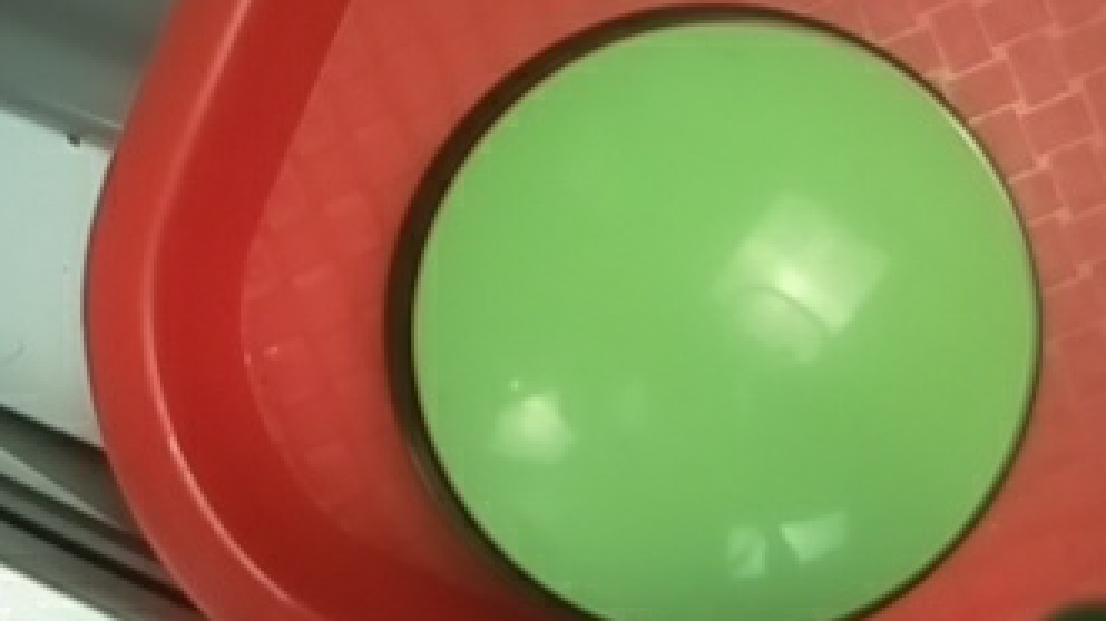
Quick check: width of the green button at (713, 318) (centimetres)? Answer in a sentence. The real-world width of the green button at (713, 318) is close to 7.3 cm.
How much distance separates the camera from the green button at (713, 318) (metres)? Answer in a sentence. From the viewpoint of this photo, the green button at (713, 318) is 0.121 m away.
